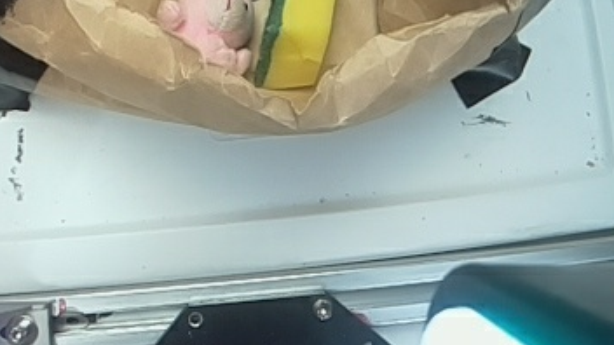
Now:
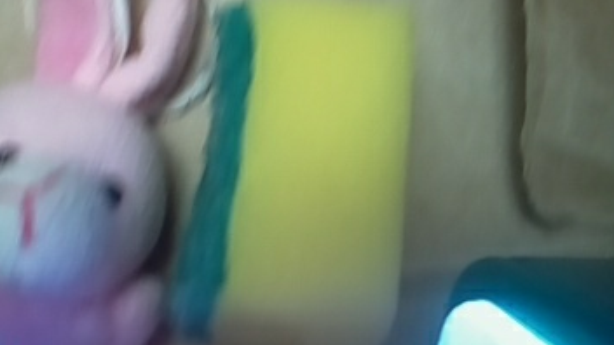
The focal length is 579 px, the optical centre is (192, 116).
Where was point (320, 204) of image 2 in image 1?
[308, 7]
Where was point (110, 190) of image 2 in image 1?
[245, 4]
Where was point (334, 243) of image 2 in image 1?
[312, 17]
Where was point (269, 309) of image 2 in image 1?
[293, 31]
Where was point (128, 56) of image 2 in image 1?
out of view
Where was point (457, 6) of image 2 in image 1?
out of view
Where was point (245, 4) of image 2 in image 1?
out of view
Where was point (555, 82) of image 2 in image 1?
out of view
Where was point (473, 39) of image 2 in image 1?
out of view
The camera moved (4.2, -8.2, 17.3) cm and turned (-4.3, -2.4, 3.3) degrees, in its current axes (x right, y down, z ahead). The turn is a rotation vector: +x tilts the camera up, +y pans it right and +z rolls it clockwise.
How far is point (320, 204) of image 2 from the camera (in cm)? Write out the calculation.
In image 1: (308, 7)
Lens distortion: small
With the camera's turn undone = (308, 7) rotated by (4.3, 2.4, -3.3) degrees = (328, -47)
Parallax in y = -47 − 204 = -251 px
Pixels from centre = -47 − 116 = -163 px
Depth = (focal length × move down − pixels from centre × move ahead) ÷ parallax = (579 × (-8.2) − (-163) × 17.3) ÷ (-251) = (-4747.8 − (-2819.9)) ÷ (-251) = -1927.9 ÷ (-251) = 7.7 cm
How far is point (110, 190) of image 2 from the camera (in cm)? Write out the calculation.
In image 1: (245, 4)
Lens distortion: small
With the camera's turn undone = (245, 4) rotated by (4.3, 2.4, -3.3) degrees = (263, -46)
Parallax in y = -46 − 190 = -236 px
Pixels from centre = -46 − 116 = -162 px
Depth = (focal length × move down − pixels from centre × move ahead) ÷ parallax = (579 × (-8.2) − (-162) × 17.3) ÷ (-236) = (-4747.8 − (-2802.6)) ÷ (-236) = -1945.2 ÷ (-236) = 8.2 cm
